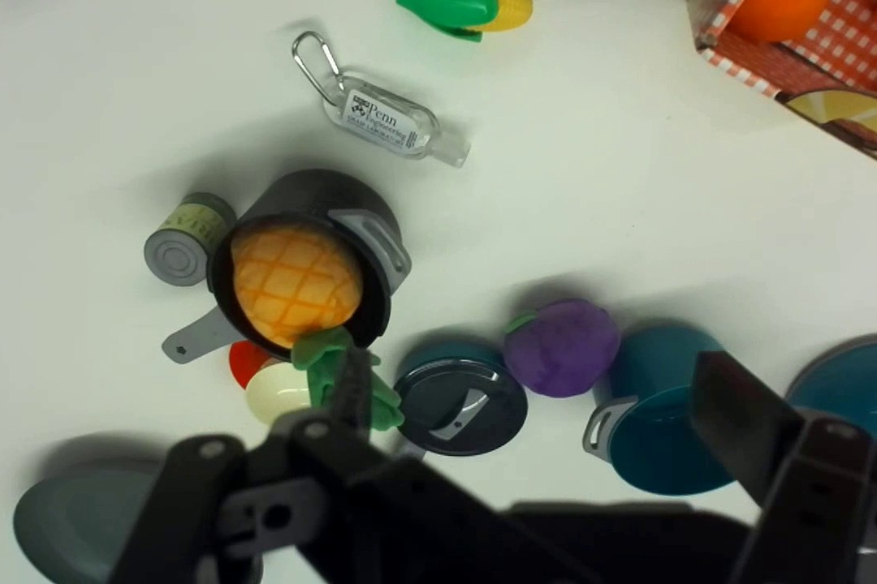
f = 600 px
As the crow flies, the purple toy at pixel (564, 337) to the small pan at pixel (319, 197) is 8 inches.
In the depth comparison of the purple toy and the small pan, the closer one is the small pan.
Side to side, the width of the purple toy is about 3 inches.
